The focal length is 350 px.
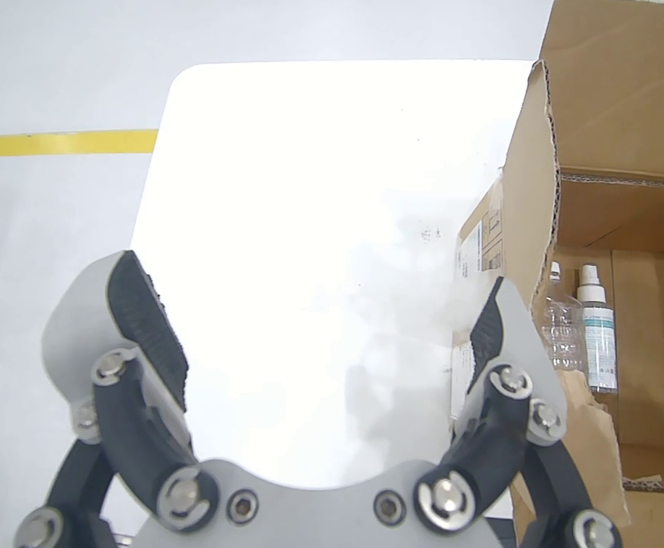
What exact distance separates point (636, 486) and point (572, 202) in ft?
0.758

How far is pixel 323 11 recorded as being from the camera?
132.0 cm

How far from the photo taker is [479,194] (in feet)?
1.490

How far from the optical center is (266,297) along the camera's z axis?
44.0 centimetres

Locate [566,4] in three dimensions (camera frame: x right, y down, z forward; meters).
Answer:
(0.158, -0.180, 0.218)

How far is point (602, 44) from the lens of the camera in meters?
0.227

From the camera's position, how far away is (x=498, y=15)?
1.265m

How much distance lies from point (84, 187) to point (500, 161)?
53.74 inches

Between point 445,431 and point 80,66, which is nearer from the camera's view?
point 445,431

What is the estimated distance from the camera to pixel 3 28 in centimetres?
144.6

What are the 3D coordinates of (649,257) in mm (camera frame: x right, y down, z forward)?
(387, -20, 413)

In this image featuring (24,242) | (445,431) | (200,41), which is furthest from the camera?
(200,41)

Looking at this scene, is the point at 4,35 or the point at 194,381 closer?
the point at 194,381

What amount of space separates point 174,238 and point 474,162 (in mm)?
422

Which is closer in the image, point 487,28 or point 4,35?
point 487,28

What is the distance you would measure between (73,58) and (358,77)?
1564mm

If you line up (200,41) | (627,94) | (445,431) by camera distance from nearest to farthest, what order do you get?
(627,94), (445,431), (200,41)

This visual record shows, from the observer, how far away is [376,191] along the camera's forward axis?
1.527 ft

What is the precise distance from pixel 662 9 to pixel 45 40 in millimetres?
2129

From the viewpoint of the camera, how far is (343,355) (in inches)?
16.41

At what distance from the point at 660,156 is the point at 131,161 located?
4.639 feet

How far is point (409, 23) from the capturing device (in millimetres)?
1278

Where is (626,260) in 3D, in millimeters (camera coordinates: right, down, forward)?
(357, -15, 414)
